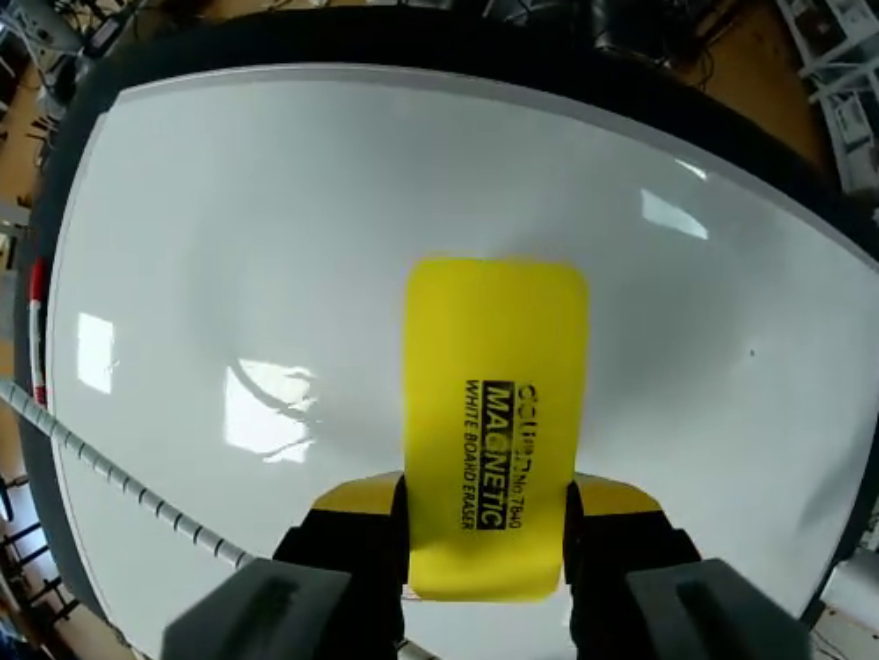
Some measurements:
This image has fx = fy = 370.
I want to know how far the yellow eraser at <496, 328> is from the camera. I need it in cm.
9.4

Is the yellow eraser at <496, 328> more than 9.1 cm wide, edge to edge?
No

